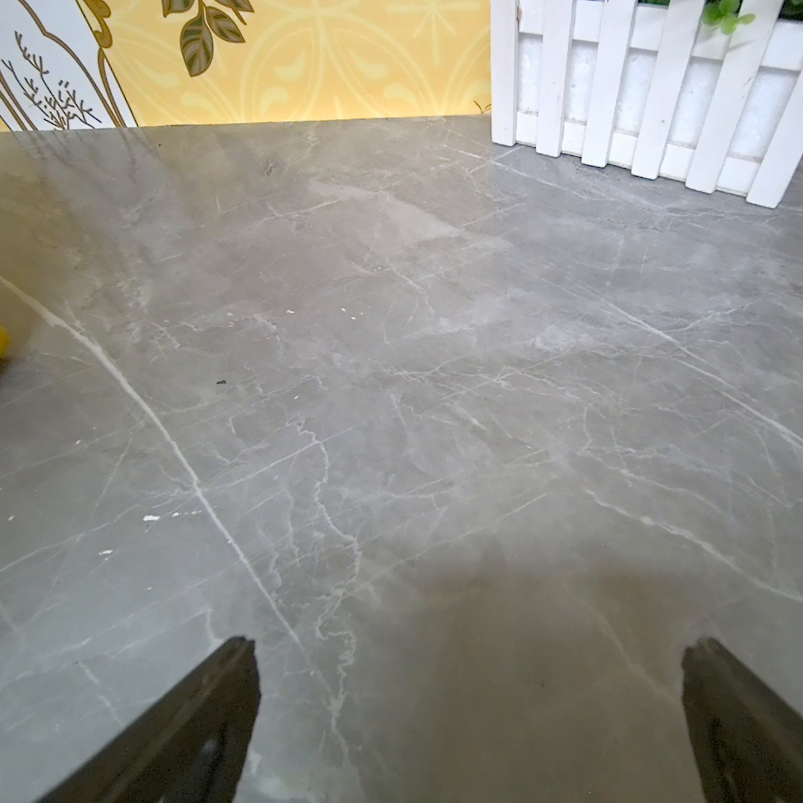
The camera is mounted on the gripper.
Input: The white picket-fence planter at <661, 105>: left or right of the hand?
Output: right
Input: How far is it, along the gripper's heading, from the fingertips to the white picket-fence planter at <661, 105>?
Output: 25.9 cm
Input: The white picket-fence planter at <661, 105> - up or down from the gripper axis in the wrist image?
Output: up
